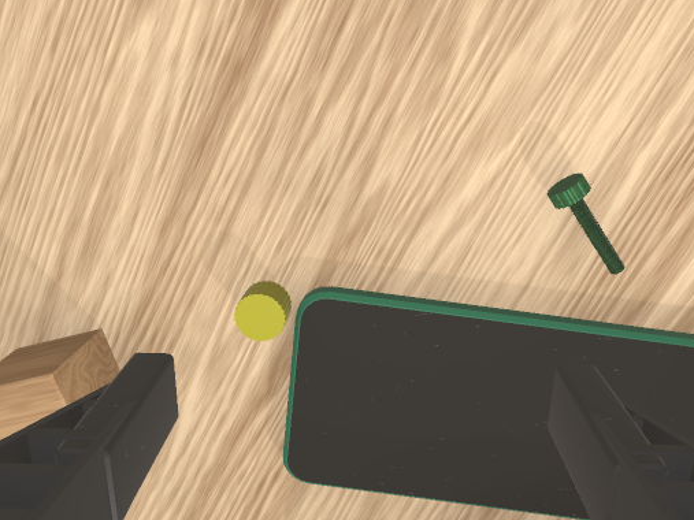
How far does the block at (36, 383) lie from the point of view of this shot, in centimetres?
18.4 cm.
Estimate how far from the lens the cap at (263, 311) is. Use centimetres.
19.4 cm.
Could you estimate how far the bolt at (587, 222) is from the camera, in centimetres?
18.1 cm.
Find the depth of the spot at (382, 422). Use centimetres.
20.8 cm.
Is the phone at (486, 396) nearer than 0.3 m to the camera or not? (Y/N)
Y.
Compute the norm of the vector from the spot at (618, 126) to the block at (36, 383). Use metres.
0.193 m.
